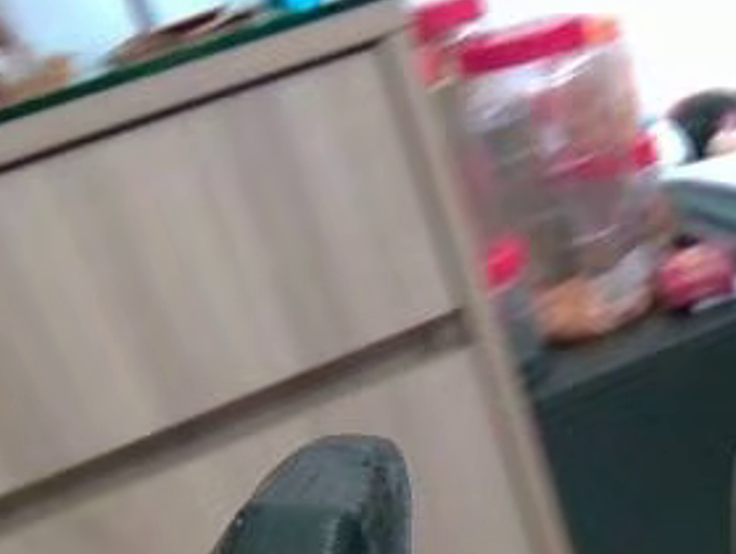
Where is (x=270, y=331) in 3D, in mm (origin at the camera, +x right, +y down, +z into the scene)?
(-51, 30, 577)

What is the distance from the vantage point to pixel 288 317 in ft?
1.897

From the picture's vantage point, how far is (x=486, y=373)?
0.619 m

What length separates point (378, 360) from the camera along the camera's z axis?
0.600 meters

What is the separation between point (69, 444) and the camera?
0.562m

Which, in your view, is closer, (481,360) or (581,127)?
(481,360)

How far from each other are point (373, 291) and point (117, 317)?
0.133 metres

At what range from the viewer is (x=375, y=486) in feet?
0.267

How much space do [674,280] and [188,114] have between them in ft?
1.676

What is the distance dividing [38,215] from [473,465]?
276mm

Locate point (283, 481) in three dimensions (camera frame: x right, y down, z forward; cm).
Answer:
(-0.6, 1.6, 8.2)

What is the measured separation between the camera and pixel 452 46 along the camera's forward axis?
0.974 meters

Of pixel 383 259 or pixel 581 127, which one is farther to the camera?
pixel 581 127

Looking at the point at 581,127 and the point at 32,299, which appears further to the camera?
the point at 581,127

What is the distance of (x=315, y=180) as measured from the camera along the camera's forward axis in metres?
0.567

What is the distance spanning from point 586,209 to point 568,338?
114mm

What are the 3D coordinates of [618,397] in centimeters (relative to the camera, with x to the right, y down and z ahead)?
(19.7, 9.5, 82.9)

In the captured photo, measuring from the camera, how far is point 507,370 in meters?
0.623

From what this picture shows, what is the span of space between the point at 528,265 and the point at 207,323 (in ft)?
1.372

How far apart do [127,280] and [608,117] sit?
514mm

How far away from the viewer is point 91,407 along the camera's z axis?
0.561 m
